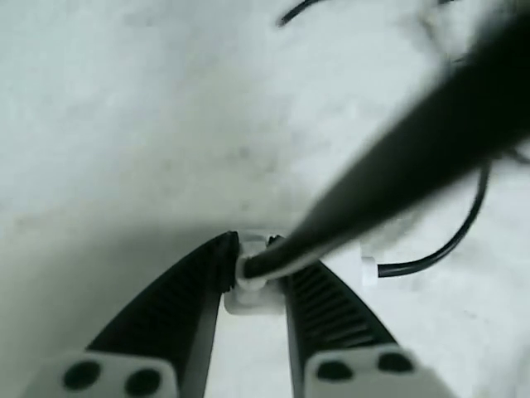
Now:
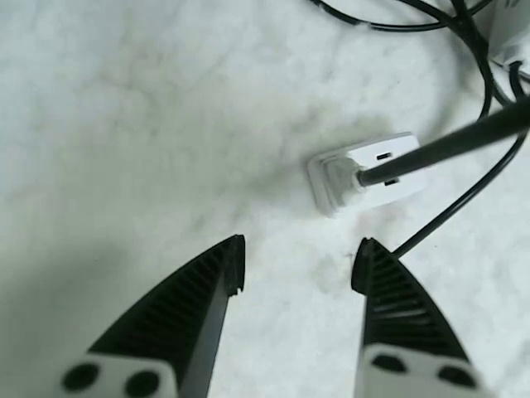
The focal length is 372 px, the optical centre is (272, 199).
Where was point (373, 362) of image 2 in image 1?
on the gripper
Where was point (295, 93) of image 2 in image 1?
[437, 223]
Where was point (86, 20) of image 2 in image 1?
[237, 95]
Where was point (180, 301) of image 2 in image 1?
on the gripper
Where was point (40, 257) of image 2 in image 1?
hidden
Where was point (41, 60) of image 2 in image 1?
[180, 125]
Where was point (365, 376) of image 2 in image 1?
on the gripper
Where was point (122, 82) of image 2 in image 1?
[258, 168]
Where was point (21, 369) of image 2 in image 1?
out of view
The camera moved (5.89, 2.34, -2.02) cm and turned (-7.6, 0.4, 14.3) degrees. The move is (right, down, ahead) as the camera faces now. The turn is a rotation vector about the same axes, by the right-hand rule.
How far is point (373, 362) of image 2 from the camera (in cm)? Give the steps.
Same point in image 1: it moves with the camera, so can't triangulate
Depth by eye ≈ 7.7 cm
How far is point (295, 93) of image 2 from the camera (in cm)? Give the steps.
Same point in image 1: (437, 223)
Lens distortion: small
Without the rotation = (437, 223) rotated by (7.6, -0.4, -14.3) degrees = (430, 133)
Disparity in x = 430 − 295 = 135 px
Pixels from centre = 430 − 272 = 158 px
Depth = (focal length × move right − pixels from centre × move ahead) ÷ disparity = (372 × 5.89 − 158 × (-2.02)) ÷ 135 = (2191.08 − (-319.16)) ÷ 135 = 2510.24 ÷ 135 = 18.6 cm
